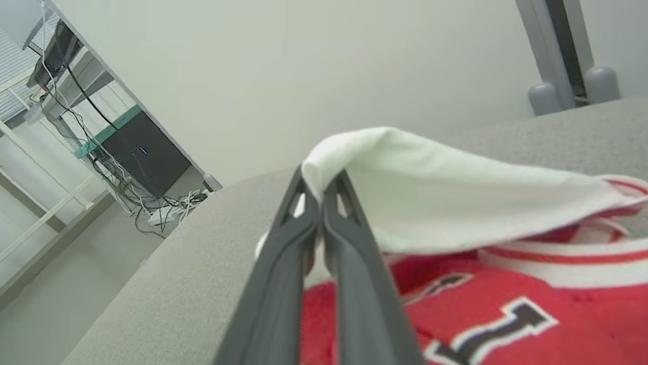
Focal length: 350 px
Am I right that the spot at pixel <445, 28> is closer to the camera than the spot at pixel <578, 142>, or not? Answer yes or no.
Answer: no
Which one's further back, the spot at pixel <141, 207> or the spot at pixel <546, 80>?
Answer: spot at pixel <141, 207>
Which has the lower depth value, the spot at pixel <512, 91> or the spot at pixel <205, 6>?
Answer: spot at pixel <512, 91>
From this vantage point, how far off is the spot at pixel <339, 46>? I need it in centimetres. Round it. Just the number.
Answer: 63
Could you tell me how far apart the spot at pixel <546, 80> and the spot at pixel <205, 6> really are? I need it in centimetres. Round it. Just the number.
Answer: 64
